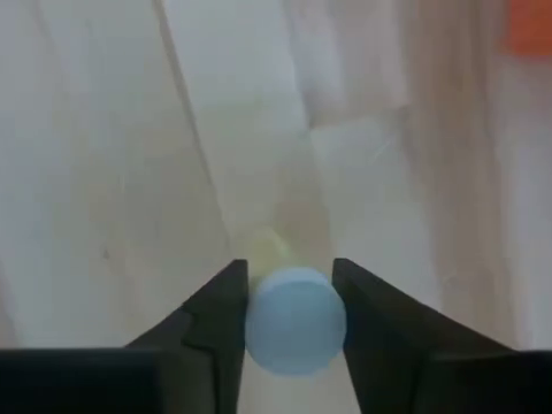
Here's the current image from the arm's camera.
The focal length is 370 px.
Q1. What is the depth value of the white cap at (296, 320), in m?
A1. Roughly 0.090 metres

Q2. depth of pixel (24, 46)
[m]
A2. Roughly 0.135 metres

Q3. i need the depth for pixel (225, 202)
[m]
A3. Roughly 0.158 metres

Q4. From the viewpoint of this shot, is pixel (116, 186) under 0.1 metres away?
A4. Nope

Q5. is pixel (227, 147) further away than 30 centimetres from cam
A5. Nope

